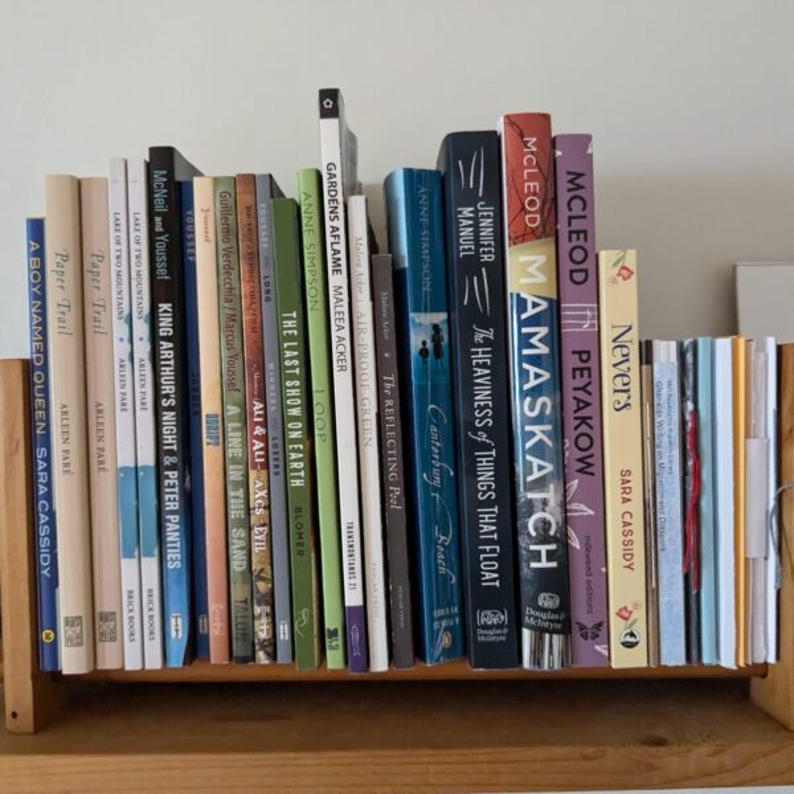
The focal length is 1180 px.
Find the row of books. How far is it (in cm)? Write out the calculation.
Pixel: (383, 424)
Edges: (33, 365), (774, 487)
Span in pixels = √((774 - 33)² + (487 - 365)²) = 751 px
True span ≈ 32.4 cm
Distance from the camera = focal length · true span / span in pixels = 1180 · 32.4 / 751 = 50.9 cm
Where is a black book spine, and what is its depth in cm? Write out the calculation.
Pixel: (482, 395)
Edges: (470, 132), (494, 664)
Span in pixels = √((494 - 470)² + (664 - 132)²) = 533 px
True span ≈ 22.9 cm
Distance from the camera = focal length · true span / span in pixels = 1180 · 22.9 / 533 = 50.7 cm
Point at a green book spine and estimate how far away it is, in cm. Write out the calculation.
Pixel: (322, 414)
Edges: (310, 168), (338, 668)
Span in pixels = √((338 - 310)² + (668 - 168)²) = 501 px
True span ≈ 21.5 cm
Distance from the camera = focal length · true span / span in pixels = 1180 · 21.5 / 501 = 50.6 cm
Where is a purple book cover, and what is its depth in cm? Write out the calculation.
Pixel: (582, 397)
Edges: (571, 135), (590, 663)
Span in pixels = √((590 - 571)² + (663 - 135)²) = 528 px
True span ≈ 22.6 cm
Distance from the camera = focal length · true span / span in pixels = 1180 · 22.6 / 528 = 50.5 cm
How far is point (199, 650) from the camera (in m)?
0.520
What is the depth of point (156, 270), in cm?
51.8
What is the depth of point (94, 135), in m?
0.622
